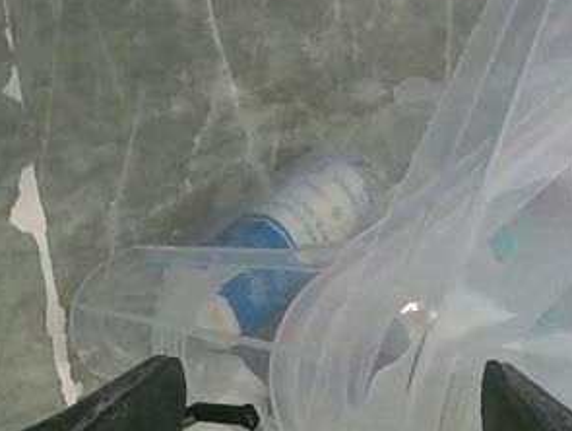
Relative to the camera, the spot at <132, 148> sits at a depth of 26.7 centimetres.
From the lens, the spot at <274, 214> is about 27.3 centimetres away.
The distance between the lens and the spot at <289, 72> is 31.0 centimetres.
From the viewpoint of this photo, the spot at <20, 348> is 24.2 centimetres away.
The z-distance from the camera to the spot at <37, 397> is 24.5 centimetres.
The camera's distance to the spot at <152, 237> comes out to 27.2 centimetres.
